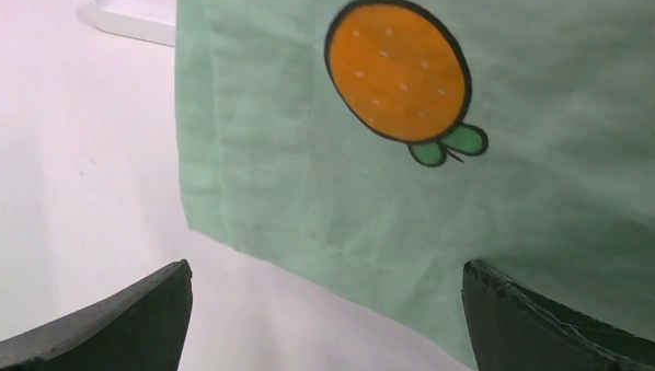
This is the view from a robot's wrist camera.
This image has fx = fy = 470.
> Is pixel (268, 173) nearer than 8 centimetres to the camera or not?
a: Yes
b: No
b
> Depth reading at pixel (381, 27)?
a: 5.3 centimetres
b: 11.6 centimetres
b
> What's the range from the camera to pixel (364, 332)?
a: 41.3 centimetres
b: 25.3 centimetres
b
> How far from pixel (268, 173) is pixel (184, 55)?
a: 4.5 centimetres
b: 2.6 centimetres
a
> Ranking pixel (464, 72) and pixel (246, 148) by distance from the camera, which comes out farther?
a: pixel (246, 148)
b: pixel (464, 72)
a
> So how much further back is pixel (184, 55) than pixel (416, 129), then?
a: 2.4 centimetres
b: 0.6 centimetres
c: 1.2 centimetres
a
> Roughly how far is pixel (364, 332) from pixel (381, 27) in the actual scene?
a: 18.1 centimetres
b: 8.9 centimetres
a
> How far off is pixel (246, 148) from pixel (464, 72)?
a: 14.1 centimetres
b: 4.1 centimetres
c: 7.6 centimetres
c
